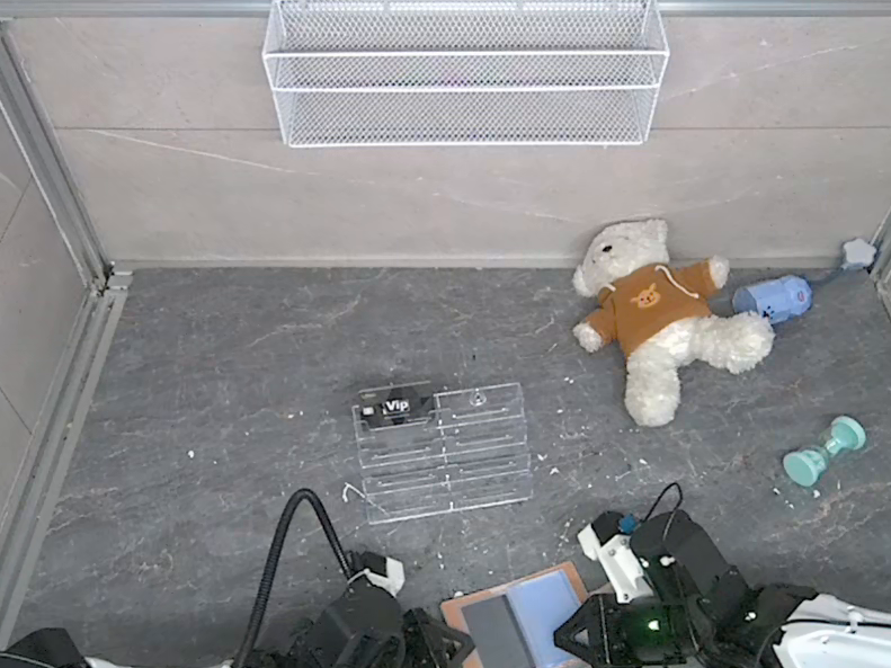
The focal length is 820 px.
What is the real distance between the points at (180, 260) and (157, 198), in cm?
11.0
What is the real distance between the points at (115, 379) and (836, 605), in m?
0.896
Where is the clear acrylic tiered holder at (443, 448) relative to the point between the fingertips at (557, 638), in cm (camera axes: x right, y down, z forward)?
-12.0, -18.2, 11.3
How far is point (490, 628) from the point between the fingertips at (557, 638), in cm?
7.2
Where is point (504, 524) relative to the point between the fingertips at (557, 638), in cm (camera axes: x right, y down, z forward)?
-4.8, -9.3, 11.1
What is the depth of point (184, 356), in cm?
113.3
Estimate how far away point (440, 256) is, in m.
1.258
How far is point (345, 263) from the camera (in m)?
1.251
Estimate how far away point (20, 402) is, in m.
1.061
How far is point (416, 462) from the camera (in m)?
1.007
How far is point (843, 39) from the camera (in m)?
0.999
